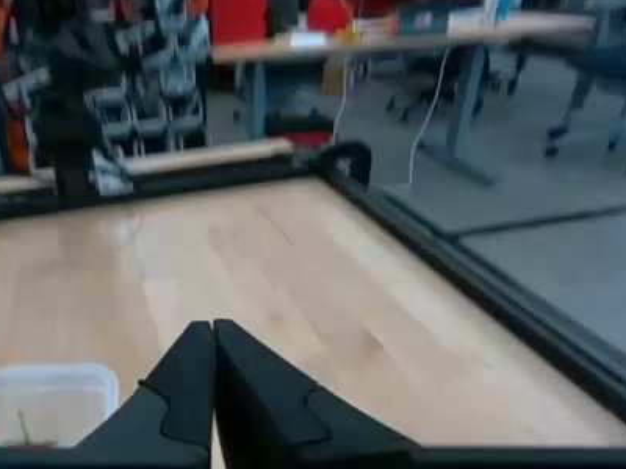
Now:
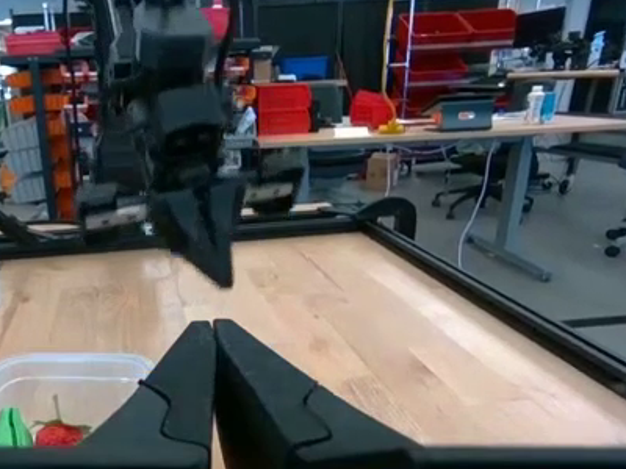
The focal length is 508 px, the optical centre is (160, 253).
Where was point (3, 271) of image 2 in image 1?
out of view
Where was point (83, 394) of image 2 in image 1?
[49, 405]
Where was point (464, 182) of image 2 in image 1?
[418, 82]
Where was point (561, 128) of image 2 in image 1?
[513, 31]
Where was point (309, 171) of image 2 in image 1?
[265, 81]
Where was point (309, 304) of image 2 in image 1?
[267, 270]
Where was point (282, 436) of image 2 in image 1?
on the gripper
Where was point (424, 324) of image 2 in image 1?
[377, 290]
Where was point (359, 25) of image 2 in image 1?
out of view
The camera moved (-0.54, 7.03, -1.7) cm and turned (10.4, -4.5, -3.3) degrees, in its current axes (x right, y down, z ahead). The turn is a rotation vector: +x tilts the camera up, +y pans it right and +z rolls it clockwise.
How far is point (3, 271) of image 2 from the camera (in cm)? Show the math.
Match in image 1: out of view, so can't triangulate
Estimated depth ≈ 70.4 cm
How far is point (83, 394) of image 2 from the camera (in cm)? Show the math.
Match in image 1: (49, 405)
Lens distortion: small
Without the rotation = (49, 405) rotated by (-10.4, 4.5, 3.3) degrees = (72, 503)
Shift in y = 503 - 394 = 109 px
Pixels from centre = 503 - 253 = 250 px
Depth = (focal length · move down - pixels from centre · move ahead) / shift = (508 · 7.03 - 250 · (-1.7)) / 109 = (3571.24 - (-425)) / 109 = 3996.24 / 109 = 36.7 cm
